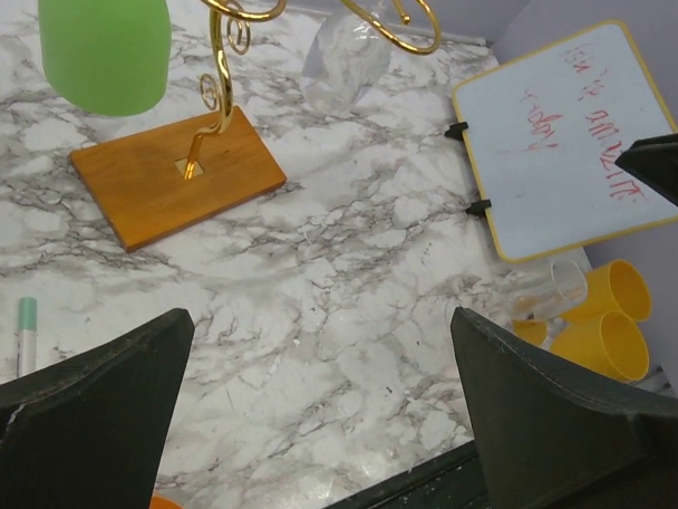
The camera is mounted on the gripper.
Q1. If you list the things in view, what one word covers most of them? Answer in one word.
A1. Drinkware

Q2. Which one is more in the foreground, pixel (x=567, y=486) or pixel (x=402, y=87)?
A2. pixel (x=567, y=486)

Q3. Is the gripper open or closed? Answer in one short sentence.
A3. The gripper is open.

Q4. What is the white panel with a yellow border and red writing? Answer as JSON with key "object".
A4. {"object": "whiteboard"}

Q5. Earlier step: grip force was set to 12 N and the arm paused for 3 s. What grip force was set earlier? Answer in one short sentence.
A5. The grip force was set to 12 N.

